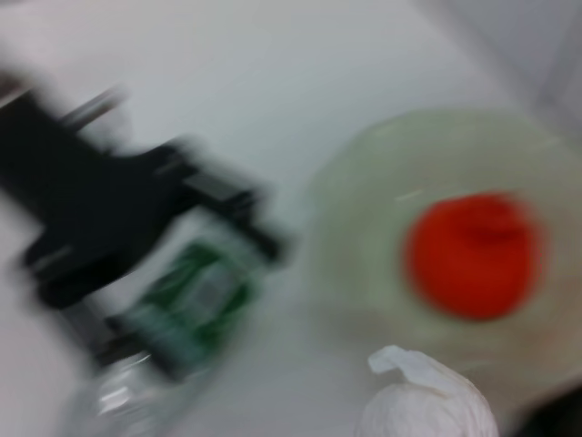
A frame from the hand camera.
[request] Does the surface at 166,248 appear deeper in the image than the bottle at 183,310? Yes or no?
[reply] Yes.
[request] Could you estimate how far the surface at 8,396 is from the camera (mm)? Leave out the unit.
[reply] 338
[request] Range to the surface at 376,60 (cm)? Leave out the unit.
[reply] 54.6
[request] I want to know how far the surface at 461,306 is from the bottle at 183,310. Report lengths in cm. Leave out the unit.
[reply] 17.7
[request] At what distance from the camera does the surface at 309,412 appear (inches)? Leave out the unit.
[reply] 13.1
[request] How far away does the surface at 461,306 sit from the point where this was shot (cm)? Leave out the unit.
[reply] 35.8
